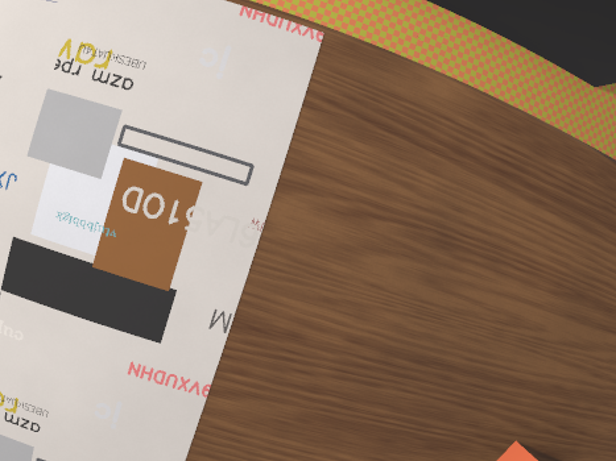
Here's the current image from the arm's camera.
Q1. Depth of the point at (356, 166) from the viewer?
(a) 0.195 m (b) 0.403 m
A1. (a)

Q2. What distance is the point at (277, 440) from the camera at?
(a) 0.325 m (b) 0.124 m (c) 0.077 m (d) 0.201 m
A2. (d)

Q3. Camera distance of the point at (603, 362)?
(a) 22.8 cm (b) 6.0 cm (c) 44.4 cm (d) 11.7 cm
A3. (a)

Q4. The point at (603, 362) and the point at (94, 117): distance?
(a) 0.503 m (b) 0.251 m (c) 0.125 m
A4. (b)

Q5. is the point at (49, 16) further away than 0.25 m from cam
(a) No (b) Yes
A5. (a)

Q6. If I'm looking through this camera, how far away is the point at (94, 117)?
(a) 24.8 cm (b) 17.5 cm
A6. (b)

